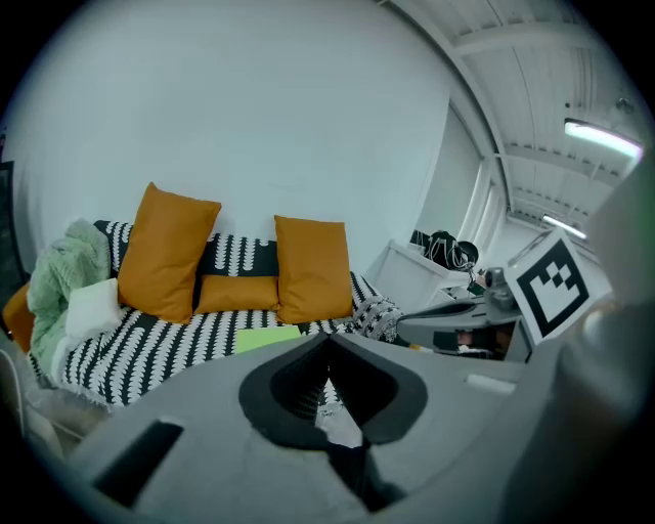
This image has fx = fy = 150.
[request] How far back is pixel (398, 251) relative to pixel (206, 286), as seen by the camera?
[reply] 21.4 inches
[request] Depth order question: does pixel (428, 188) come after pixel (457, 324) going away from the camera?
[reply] Yep
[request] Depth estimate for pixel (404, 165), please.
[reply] 36.9 inches
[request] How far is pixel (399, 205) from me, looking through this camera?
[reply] 41.8 inches
